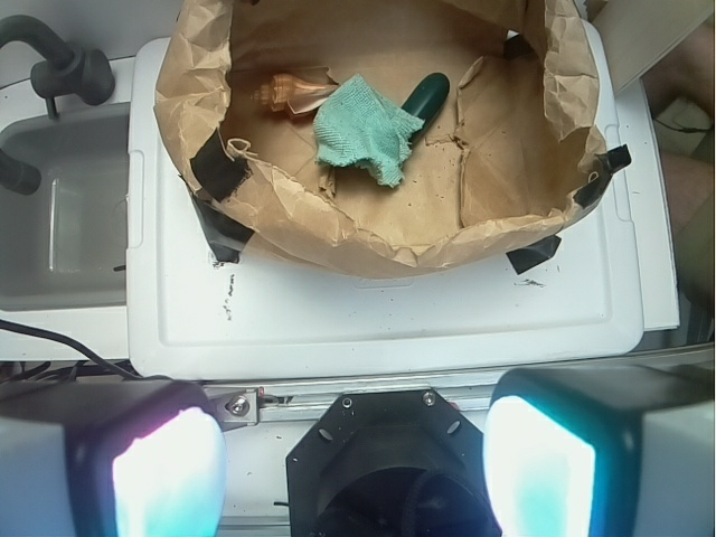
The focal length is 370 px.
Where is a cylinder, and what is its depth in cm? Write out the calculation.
Location: (427, 95)
Edges: (410, 96), (436, 117)
Size in the image = √((436 - 410)² + (117 - 96)²) = 33 px
Physical size ≈ 2.6 cm
Distance from the camera = focal length · physical size / size in the image = 370 · 2.6 / 33 = 29.2 cm
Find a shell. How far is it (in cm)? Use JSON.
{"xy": [288, 93], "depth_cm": 27.5}
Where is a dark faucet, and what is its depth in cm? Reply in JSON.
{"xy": [68, 71], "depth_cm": 28.4}
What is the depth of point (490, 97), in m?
0.290
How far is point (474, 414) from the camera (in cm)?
27.7
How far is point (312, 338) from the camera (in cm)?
28.7
